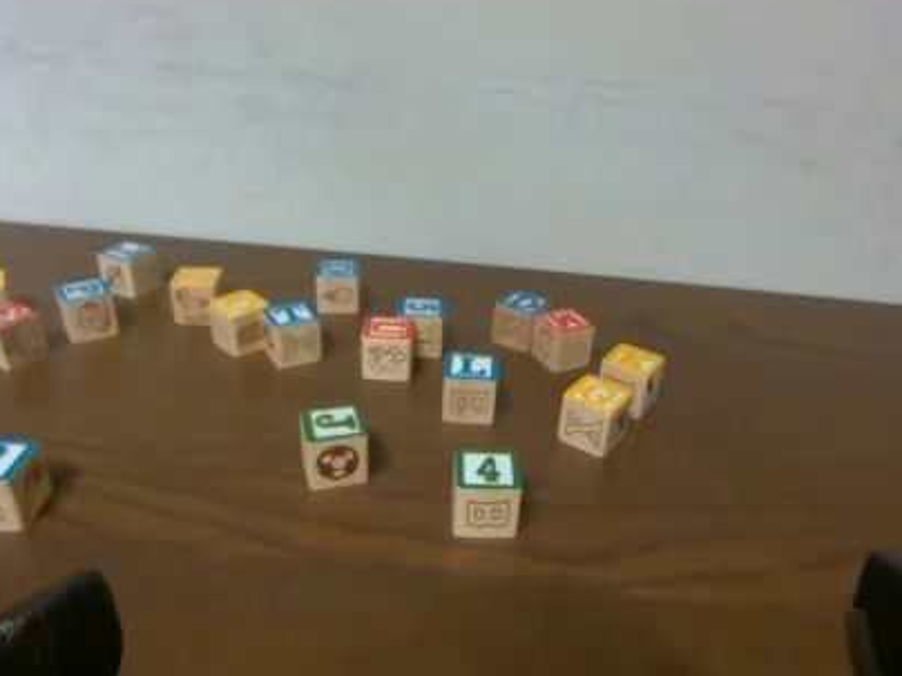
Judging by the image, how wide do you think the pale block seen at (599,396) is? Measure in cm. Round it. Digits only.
4
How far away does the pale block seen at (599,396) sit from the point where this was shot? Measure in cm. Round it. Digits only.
40
